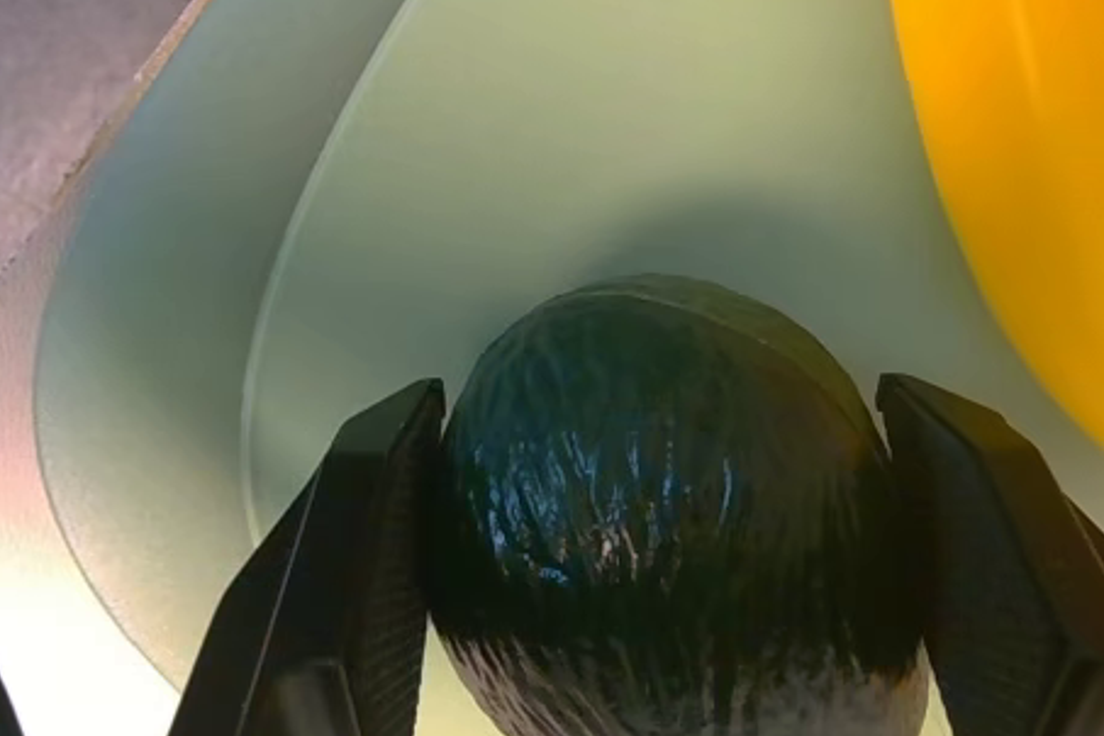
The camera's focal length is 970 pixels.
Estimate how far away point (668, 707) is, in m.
0.098
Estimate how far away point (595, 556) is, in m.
0.097
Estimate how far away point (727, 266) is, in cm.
14.0
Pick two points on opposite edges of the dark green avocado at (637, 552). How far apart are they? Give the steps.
Real size ≈ 5.4 cm
Endpoints: (432, 552), (917, 552)
Apparent size = 917 - 432 = 485 px
